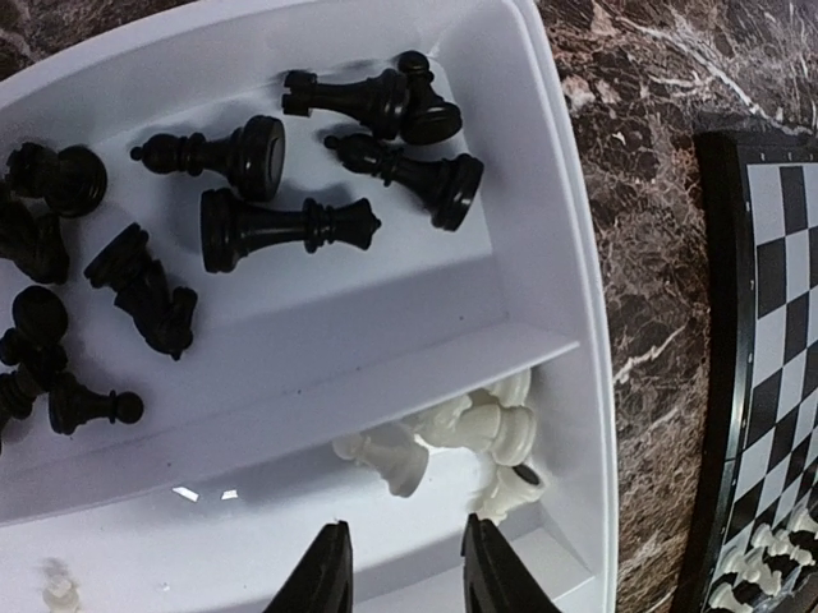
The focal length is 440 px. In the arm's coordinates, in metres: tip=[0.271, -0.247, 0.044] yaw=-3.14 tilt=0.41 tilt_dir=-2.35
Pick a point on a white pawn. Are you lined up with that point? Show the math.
White pawn: at (401, 465)
Where the gripper would land: (379, 485)
Error right in the image ≈ 0.005 m
Error up in the image ≈ 0.010 m
Image right, in the arm's axes = (cos(yaw), sin(yaw)) = (cos(-3.14), sin(-3.14)) = (-1.000, -0.002)
Image up, in the arm's axes = (-sin(yaw), cos(yaw)) = (0.002, -1.000)
Move = error right × image right + error up × image up = 0.005 × (-1.000, -0.002) + 0.010 × (0.002, -1.000) = (-0.005, -0.010) m
Target = tip + move = (0.271, -0.247) + (-0.005, -0.010) = (0.266, -0.257) m
Distance to move = √((-0.005)² + (-0.010)²) = 0.011 m
Lined up (within 0.02 m)? 0.011 < 0.02, so yes
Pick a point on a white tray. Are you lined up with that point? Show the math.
White tray: at (336, 341)
Where the gripper would land: (379, 485)
Error right in the image ≈ -0.010 m
Error up in the image ≈ 0.043 m
Image right, in the arm's axes = (cos(yaw), sin(yaw)) = (cos(-3.14), sin(-3.14)) = (-1.000, -0.002)
Image up, in the arm's axes = (-sin(yaw), cos(yaw)) = (0.002, -1.000)
Move = error right × image right + error up × image up = -0.010 × (-1.000, -0.002) + 0.043 × (0.002, -1.000) = (0.010, -0.043) m
Target = tip + move = (0.271, -0.247) + (0.010, -0.043) = (0.281, -0.290) m
Distance to move = √(0.010² + (-0.043)²) = 0.044 m
Lined up (within 0.02 m)? 0.044 ≥ 0.02, so no
